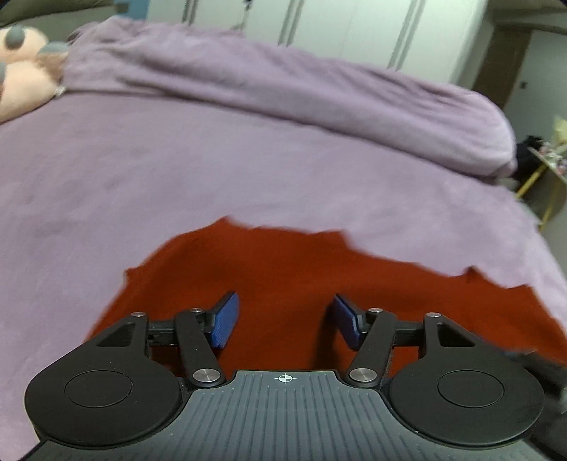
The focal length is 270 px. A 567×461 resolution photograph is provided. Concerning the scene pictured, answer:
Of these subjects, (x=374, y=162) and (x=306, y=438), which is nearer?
(x=306, y=438)

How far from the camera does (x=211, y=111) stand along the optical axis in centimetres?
43.3

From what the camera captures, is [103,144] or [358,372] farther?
[103,144]

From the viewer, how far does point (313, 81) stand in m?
0.55

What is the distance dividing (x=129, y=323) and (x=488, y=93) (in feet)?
11.78

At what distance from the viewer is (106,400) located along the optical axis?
0.04 metres

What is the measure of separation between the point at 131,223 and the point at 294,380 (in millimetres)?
202

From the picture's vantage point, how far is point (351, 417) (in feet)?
0.15

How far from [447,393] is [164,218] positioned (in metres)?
0.23

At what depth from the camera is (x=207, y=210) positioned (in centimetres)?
23.9

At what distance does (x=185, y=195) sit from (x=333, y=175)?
195 millimetres

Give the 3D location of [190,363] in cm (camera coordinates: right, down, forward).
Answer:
(-2.6, 3.6, 6.6)

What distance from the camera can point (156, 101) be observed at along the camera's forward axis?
1.429ft

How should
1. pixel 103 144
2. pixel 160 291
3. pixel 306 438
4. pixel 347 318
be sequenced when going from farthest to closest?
pixel 103 144 > pixel 160 291 > pixel 347 318 > pixel 306 438

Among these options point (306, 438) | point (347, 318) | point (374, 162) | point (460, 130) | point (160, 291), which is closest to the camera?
point (306, 438)

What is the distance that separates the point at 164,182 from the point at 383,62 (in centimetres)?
186.6

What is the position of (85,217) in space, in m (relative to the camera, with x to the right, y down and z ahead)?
(-0.181, -0.018, 0.192)

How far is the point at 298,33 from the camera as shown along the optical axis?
1430mm

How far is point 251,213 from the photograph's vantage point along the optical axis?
0.25 metres

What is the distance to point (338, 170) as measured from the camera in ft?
1.19

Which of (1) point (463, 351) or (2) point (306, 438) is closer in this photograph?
(2) point (306, 438)

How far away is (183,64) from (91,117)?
235mm

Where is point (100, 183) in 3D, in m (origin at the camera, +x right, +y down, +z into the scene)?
(-0.195, -0.057, 0.230)
